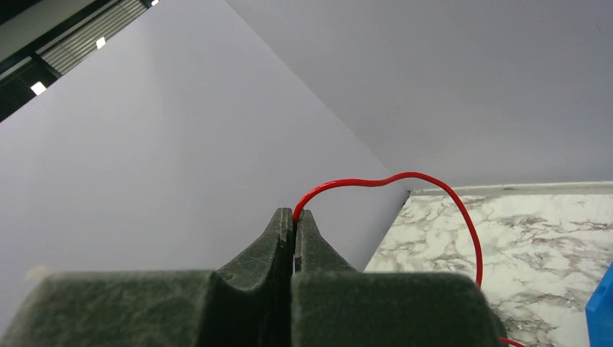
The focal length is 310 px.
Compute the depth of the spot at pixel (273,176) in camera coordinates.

Roughly 35.6in.

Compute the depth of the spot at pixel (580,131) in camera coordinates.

Roughly 22.4in.

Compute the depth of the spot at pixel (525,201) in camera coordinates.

Roughly 28.0in.

